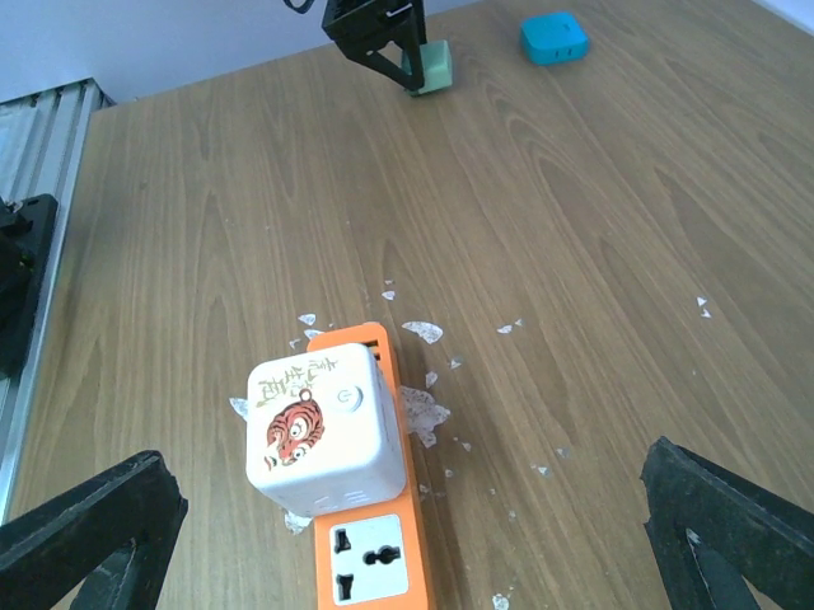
**Question:** In a camera frame with z pointing forward, is the z-offset from the white plug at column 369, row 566 to the green block at column 436, row 57 positive or negative?
**Answer:** positive

**Question:** If the items were numbered upward starting from the bottom of the picture, which of the white plug or the green block at column 436, row 57 gets the smaller number?
**Answer:** the white plug

**Question:** With one ping from a sonar on the camera, would it pick up the echo off the white plug before the one off the green block at column 436, row 57?
**Answer:** yes

